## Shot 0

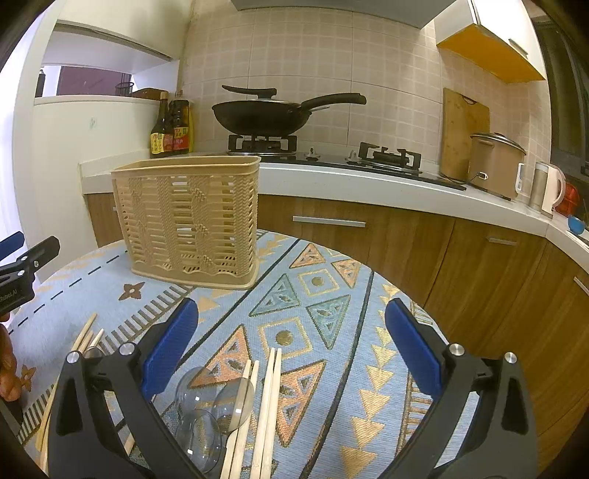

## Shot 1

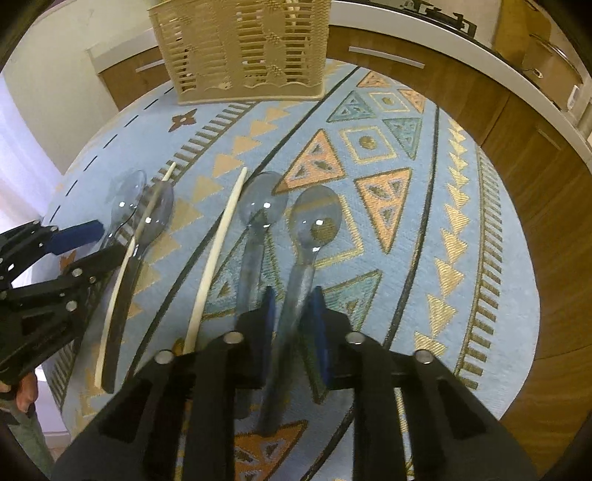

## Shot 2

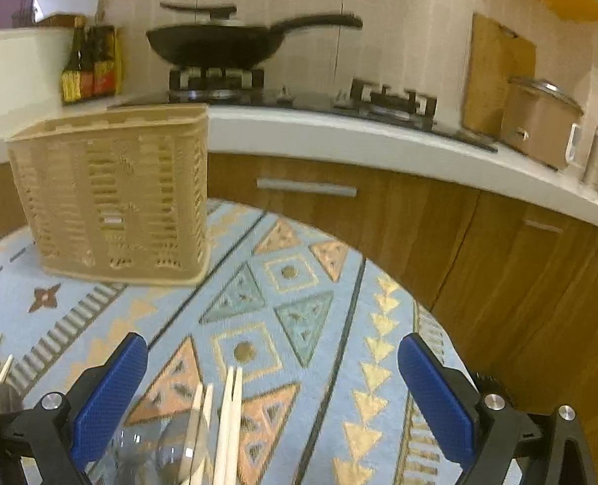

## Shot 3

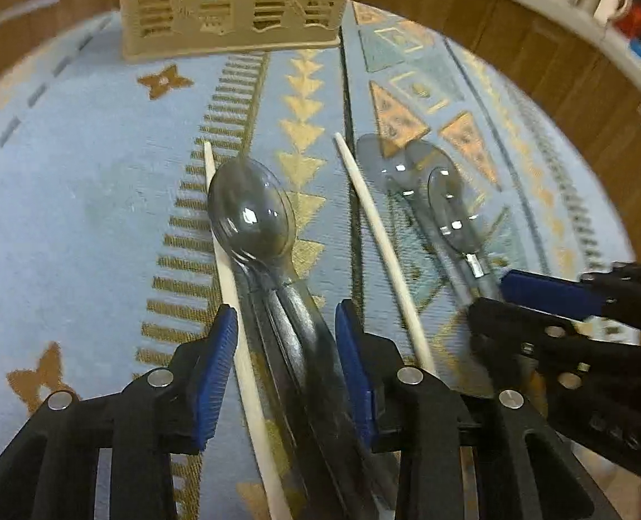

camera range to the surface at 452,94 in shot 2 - 0.878 meters
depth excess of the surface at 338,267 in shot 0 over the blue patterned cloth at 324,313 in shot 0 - 0.082 meters
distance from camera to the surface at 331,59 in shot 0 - 0.743 meters
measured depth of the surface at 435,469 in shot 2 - 0.142 meters
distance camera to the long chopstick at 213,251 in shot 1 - 0.139 meters
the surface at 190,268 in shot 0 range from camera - 0.250 meters
